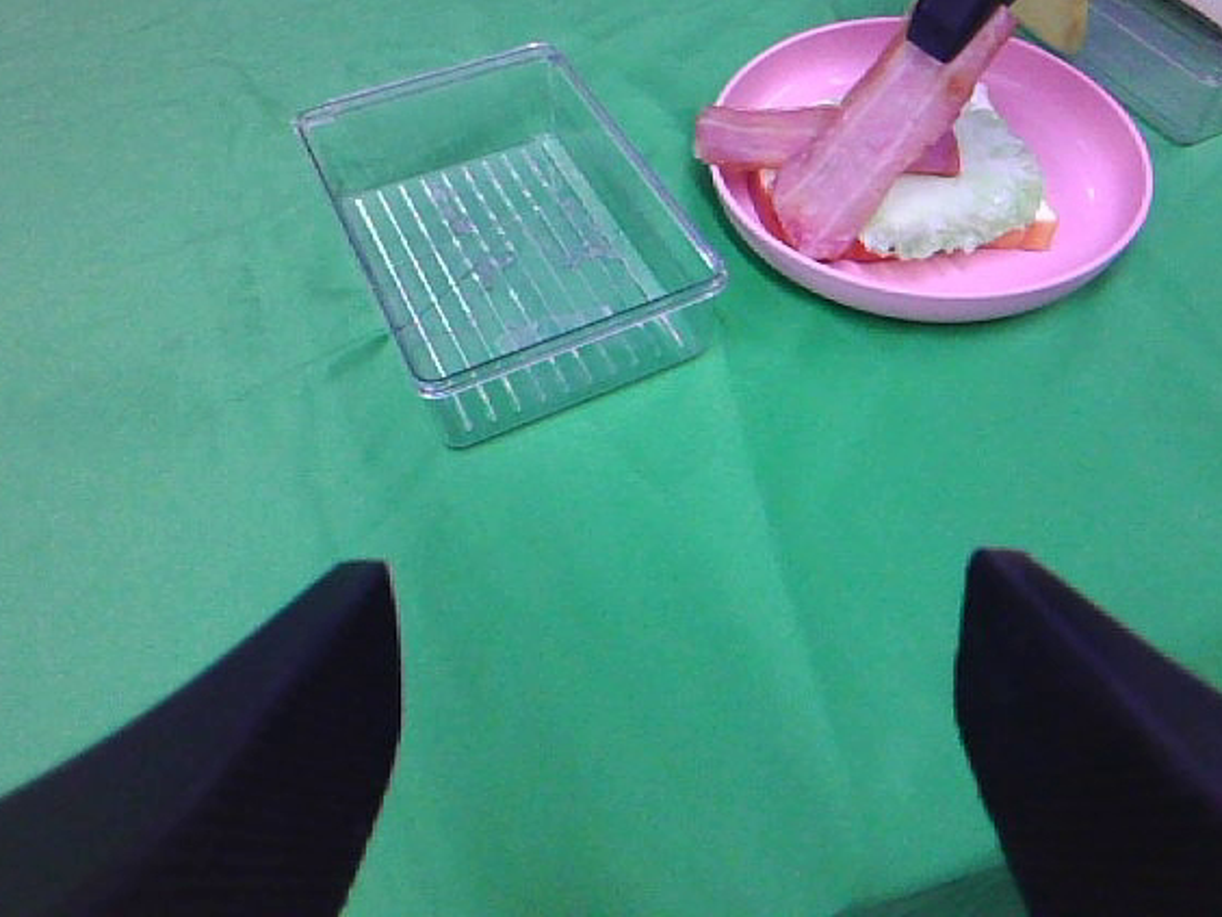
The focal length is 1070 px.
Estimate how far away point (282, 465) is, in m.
0.431
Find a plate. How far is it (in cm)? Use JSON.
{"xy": [1084, 137], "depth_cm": 54.3}
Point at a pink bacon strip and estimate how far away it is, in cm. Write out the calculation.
Pixel: (911, 94)
Opposite edges: (854, 88), (925, 148)
Span in the image = sqrt((925 - 854)**2 + (148 - 88)**2) = 93 px
Real span ~ 4.2 cm
Depth = focal length * real span / span in the image = 1070 * 4.2 / 93 = 48.3 cm
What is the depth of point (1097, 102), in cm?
54.2
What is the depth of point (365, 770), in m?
0.108
